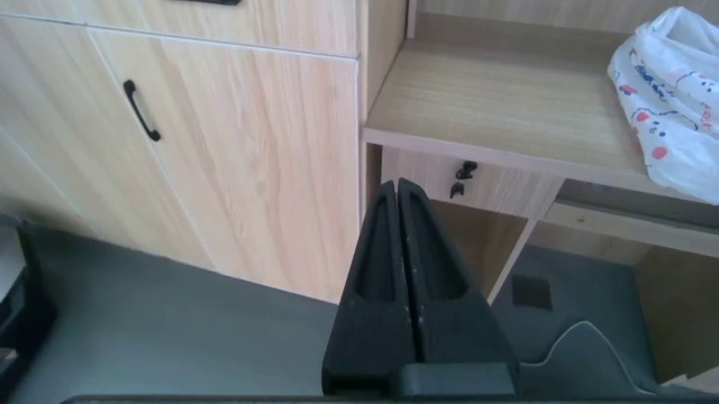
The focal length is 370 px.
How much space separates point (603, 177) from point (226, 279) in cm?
97.6

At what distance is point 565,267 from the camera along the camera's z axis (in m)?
1.13

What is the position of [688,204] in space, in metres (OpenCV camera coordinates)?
(0.496, -0.016, 0.575)

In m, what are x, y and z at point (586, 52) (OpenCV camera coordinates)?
(0.420, -0.301, 0.697)

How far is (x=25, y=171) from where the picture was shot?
2.773 feet

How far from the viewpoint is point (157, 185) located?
0.78m

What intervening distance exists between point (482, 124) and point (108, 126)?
62.7 cm

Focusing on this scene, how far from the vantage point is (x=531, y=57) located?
0.68 metres

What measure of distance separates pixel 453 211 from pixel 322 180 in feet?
1.77

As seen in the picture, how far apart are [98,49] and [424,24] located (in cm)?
55.8

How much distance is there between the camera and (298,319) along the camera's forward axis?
1058 millimetres

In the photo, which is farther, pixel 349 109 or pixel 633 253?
pixel 633 253

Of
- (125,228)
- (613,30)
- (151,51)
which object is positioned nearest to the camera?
(151,51)

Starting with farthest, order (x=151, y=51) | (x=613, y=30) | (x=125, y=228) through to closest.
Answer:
(x=125, y=228)
(x=613, y=30)
(x=151, y=51)

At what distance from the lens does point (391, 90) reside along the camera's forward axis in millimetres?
608

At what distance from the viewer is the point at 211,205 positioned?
2.599 ft

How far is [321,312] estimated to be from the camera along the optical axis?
1.07 metres

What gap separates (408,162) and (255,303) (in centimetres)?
70.2

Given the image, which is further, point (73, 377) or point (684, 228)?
point (73, 377)

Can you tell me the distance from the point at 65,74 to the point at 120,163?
7.75 inches

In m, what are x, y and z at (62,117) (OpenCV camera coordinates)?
(-0.519, -0.171, 0.662)

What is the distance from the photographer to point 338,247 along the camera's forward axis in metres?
0.82

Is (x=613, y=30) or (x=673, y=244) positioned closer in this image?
(x=673, y=244)
